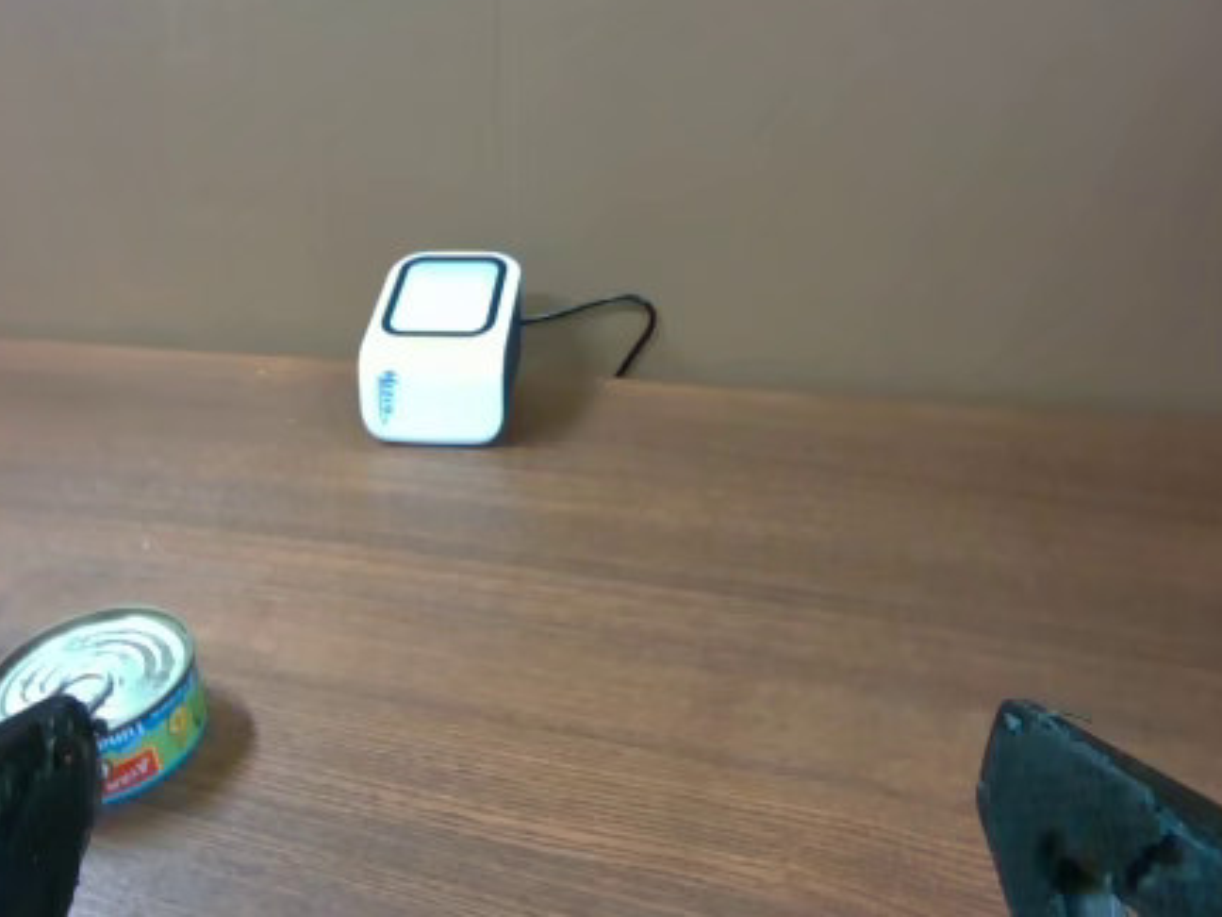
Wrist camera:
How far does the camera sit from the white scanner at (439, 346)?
around 549 mm
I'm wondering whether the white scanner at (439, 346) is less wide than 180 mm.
yes
